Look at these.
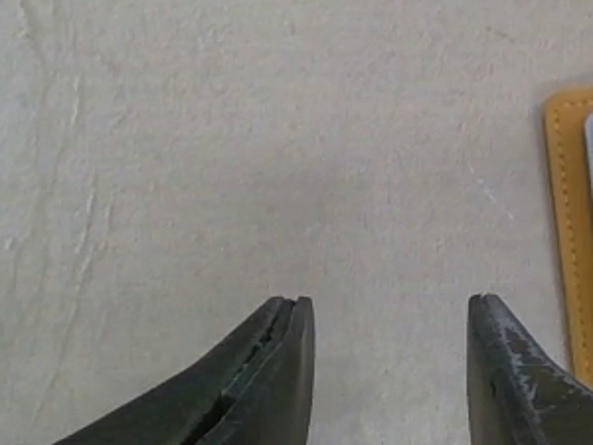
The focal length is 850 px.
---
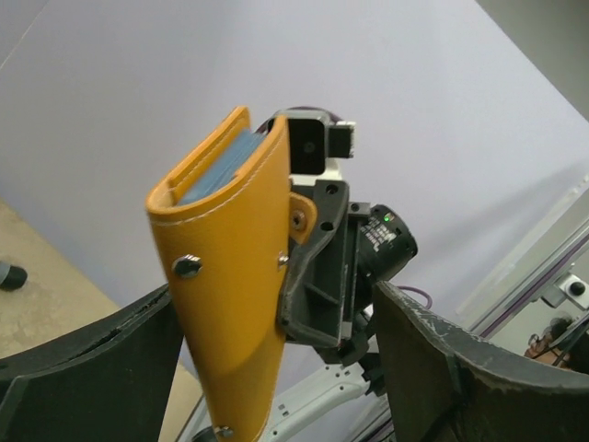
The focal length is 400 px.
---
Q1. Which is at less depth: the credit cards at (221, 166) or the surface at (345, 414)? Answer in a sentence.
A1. When the credit cards at (221, 166) and the surface at (345, 414) are compared by distance to the camera, the closer is the credit cards at (221, 166).

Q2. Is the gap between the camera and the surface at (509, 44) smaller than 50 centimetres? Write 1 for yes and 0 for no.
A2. 0

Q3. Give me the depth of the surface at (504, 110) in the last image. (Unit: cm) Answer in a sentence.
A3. The distance from the camera to the surface at (504, 110) in the last image is 76.2 centimetres.

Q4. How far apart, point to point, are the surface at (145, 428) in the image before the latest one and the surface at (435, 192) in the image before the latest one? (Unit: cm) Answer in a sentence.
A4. As the crow flies, the surface at (145, 428) in the image before the latest one to the surface at (435, 192) in the image before the latest one is 12.1 centimetres.

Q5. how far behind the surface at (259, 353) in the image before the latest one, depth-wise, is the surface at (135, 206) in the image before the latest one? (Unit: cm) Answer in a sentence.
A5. The surface at (135, 206) in the image before the latest one is more remote from the camera than the surface at (259, 353) in the image before the latest one by 7.3 centimetres.

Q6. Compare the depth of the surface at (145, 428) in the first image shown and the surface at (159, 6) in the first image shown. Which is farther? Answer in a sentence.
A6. Measured from the camera, the farther of the surface at (145, 428) in the first image shown and the surface at (159, 6) in the first image shown is the surface at (159, 6) in the first image shown.

